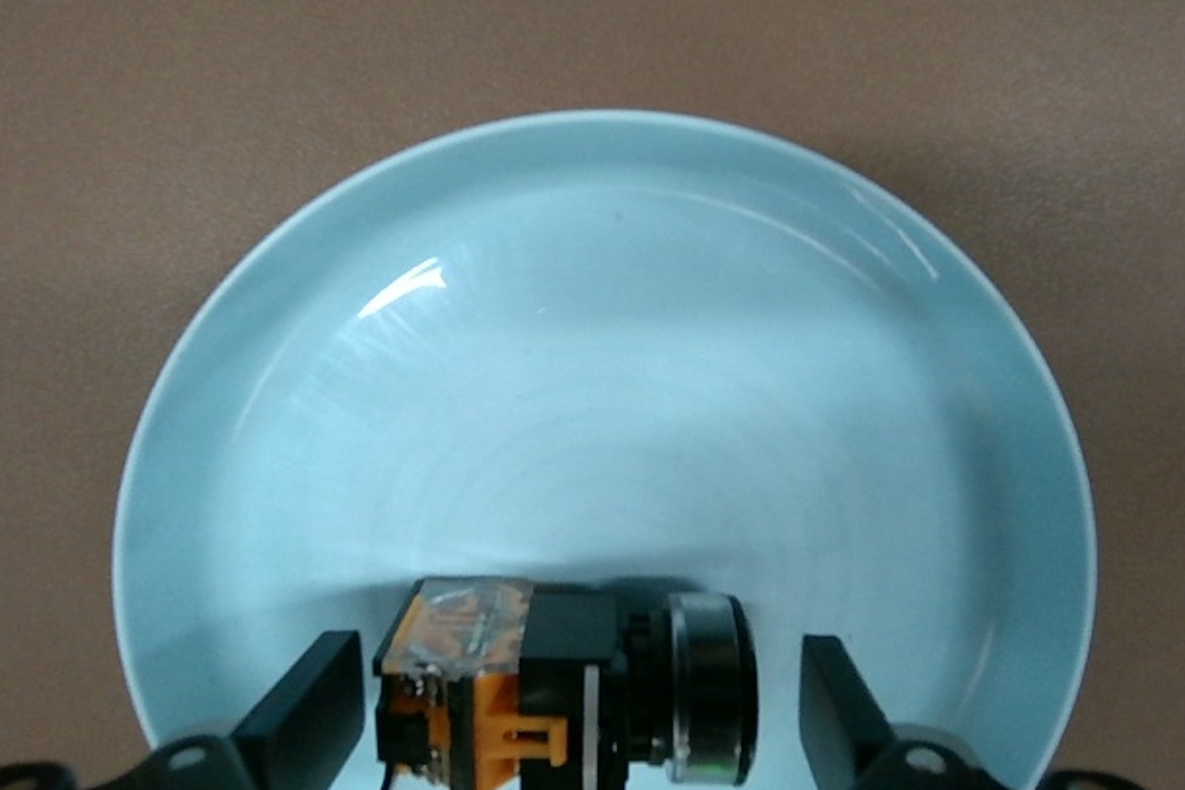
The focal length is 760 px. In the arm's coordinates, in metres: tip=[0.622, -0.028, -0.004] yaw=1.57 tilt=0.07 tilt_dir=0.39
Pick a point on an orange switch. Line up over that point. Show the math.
Orange switch: at (565, 699)
Spot straight below the gripper: (581, 676)
Gap right in the image ~ -0.002 m
Gap up in the image ~ 0.014 m, after correcting for the viewing angle (in raw pixels, the point is below the landing spot)
Image right, in the arm's axes = (cos(yaw), sin(yaw)) = (cos(1.57), sin(1.57)) = (0.001, 1.000)
Image up, in the arm's axes = (-sin(yaw), cos(yaw)) = (-1.000, 0.001)
Move = gap right * image right + gap up * image up = -0.002 * (0.001, 1.000) + 0.014 * (-1.000, 0.001) = (-0.014, -0.002) m
New position = tip + move = (0.622, -0.028) + (-0.014, -0.002) = (0.608, -0.030) m
Length of the move = sqrt((-0.014)**2 + (-0.002)**2) = 0.014 m
Lined up before moving (within 0.02 m)? 0.014 < 0.02, so yes
